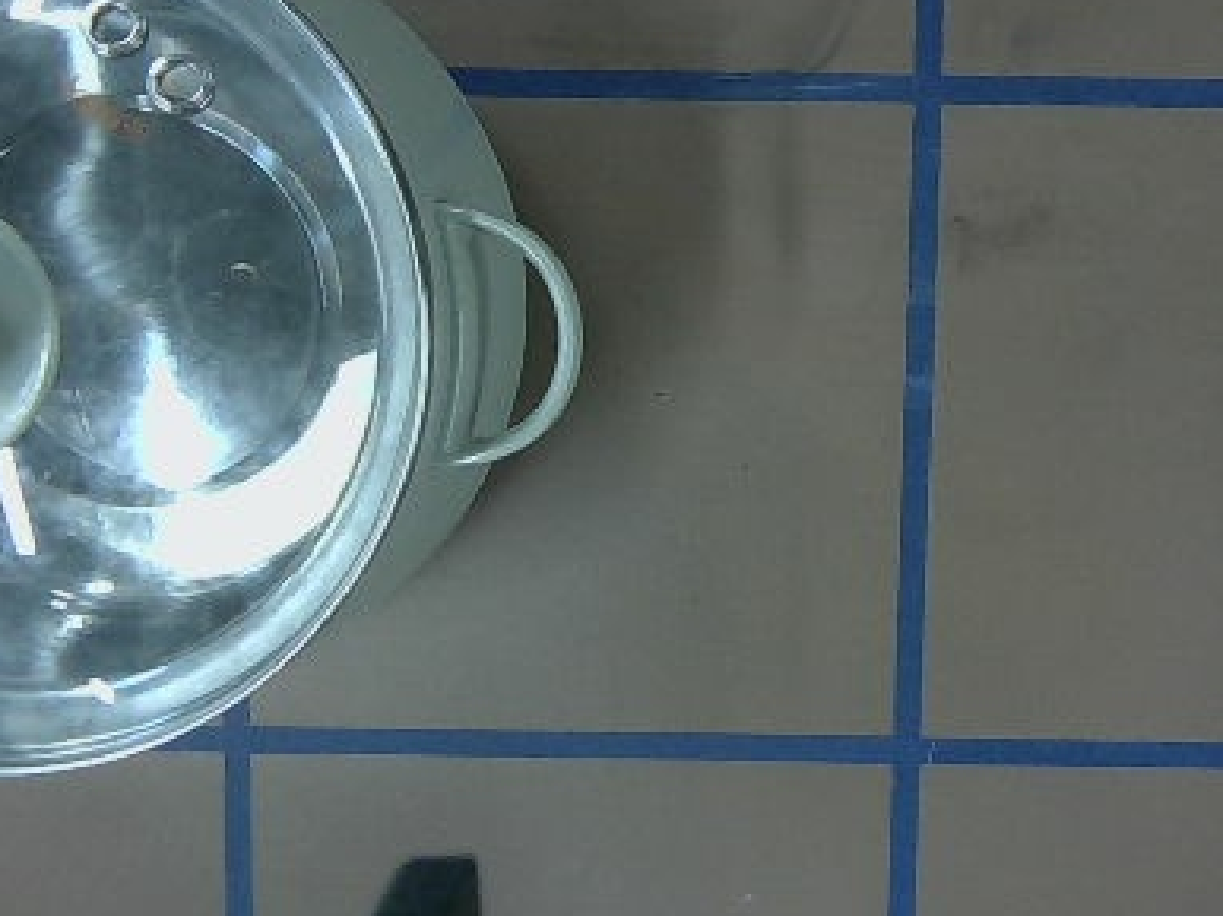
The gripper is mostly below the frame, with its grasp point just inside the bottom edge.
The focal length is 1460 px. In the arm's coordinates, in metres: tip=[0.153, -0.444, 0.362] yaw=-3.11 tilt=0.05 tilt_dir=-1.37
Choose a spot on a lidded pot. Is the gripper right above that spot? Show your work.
Lidded pot: at (473, 400)
Spot straight below the gripper: (855, 453)
Offset right in the image ~ -0.115 m
Offset up in the image ~ 0.028 m
Image right, in the arm's axes = (cos(yaw), sin(yaw)) = (cos(-3.11), sin(-3.11)) = (-1.000, -0.032)
Image up, in the arm's axes = (-sin(yaw), cos(yaw)) = (0.032, -1.000)
Move = offset right * image right + offset up * image up = -0.115 * (-1.000, -0.032) + 0.028 * (0.032, -1.000) = (0.116, -0.024) m
Target = tip + move = (0.153, -0.444) + (0.116, -0.024) = (0.269, -0.468) m
Length of the move = sqrt(0.116**2 + (-0.024)**2) = 0.118 m
Lined up (within 0.02 m)? 0.118 >= 0.02, so no
